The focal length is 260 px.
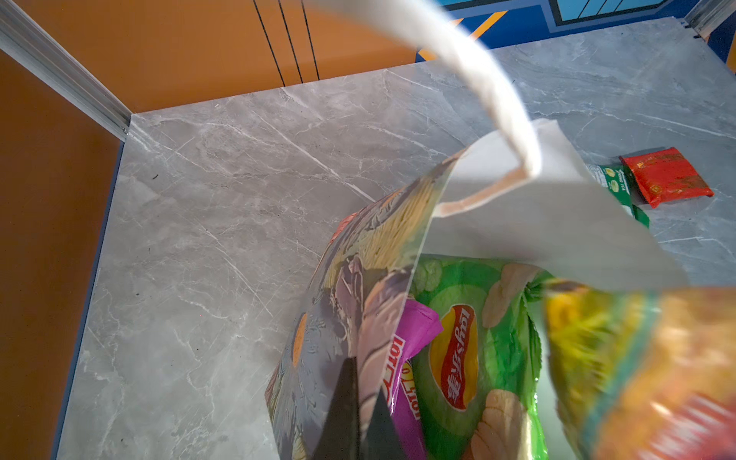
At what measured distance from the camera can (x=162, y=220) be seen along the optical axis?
0.423 metres

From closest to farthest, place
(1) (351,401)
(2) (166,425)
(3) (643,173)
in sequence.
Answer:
(1) (351,401) → (2) (166,425) → (3) (643,173)

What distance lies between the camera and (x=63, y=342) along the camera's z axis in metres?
0.368

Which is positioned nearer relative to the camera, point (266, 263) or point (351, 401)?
point (351, 401)

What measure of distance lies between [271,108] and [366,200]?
0.863 feet

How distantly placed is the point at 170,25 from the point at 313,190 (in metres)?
0.332

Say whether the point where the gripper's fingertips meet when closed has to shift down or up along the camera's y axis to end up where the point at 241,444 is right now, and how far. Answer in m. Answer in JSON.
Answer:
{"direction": "down", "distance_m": 0.194}

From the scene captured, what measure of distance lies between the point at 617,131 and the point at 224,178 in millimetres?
670

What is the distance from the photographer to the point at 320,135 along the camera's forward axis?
46.7cm

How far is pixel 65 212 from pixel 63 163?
0.254 feet

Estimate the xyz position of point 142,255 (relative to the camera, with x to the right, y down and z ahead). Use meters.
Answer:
(-0.342, 0.044, 0.403)

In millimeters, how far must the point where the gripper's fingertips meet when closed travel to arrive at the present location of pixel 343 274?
45

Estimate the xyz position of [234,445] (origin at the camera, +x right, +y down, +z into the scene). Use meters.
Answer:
(-0.151, 0.246, 0.308)

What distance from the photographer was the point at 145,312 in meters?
0.371

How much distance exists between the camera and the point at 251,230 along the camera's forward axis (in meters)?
0.407

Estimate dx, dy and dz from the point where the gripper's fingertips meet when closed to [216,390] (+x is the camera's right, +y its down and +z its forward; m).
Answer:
(-0.185, 0.147, 0.234)

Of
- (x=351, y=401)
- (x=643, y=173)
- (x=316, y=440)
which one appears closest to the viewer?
(x=351, y=401)

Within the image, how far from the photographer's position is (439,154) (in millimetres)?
437

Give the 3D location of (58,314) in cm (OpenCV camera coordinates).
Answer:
(-43.7, 12.0, 37.1)

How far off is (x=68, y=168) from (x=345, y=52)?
1.676 ft

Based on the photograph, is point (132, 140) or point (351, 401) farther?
point (132, 140)

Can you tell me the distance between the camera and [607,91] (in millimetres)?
463

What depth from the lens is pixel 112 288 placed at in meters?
0.387

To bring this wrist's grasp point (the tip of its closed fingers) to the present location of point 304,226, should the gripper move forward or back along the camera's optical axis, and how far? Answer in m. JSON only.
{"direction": "forward", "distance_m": 0.309}

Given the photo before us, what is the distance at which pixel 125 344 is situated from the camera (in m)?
0.357

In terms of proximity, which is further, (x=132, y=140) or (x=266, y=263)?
(x=132, y=140)

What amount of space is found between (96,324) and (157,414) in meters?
0.161
